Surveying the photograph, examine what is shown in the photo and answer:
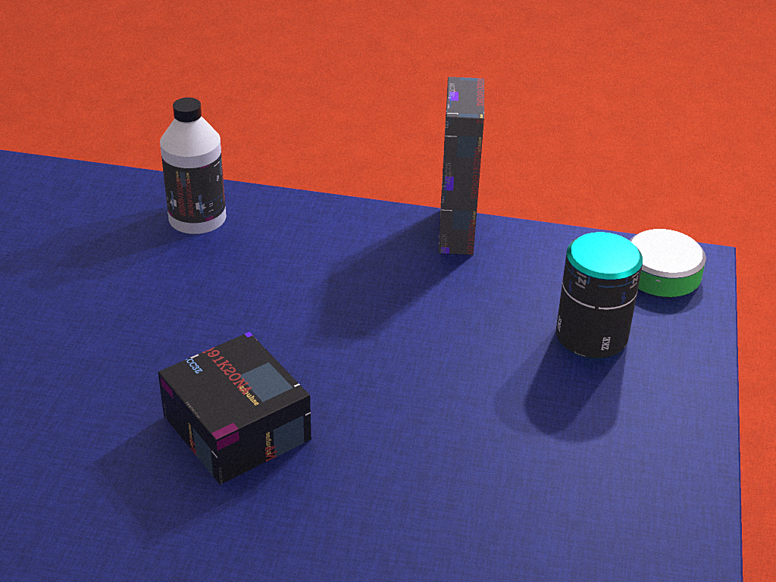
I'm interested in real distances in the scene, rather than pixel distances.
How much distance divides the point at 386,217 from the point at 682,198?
1566 millimetres

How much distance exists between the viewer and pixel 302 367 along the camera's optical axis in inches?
49.00

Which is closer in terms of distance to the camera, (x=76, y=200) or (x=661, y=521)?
(x=661, y=521)

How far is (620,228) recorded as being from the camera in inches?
108.61

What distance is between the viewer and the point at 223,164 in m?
2.924

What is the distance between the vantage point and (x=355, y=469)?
3.740ft

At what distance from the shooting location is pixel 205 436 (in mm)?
1104

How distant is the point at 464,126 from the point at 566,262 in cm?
18.3

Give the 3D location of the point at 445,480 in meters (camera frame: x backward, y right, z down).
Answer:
(-1.131, 0.052, 0.172)

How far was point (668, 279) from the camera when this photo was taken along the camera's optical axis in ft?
4.325

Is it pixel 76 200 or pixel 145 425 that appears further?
pixel 76 200

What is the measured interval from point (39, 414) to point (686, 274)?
0.672 metres

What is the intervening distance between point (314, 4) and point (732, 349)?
2519mm

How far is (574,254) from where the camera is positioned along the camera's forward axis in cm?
121.5

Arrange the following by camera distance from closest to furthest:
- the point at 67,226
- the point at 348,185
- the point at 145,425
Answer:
the point at 145,425
the point at 67,226
the point at 348,185

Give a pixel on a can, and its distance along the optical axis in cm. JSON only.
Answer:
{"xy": [598, 295], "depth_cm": 120.6}

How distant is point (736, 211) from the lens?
9.240 feet

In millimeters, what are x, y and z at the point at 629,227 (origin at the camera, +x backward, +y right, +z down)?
(-2761, 532, -140)
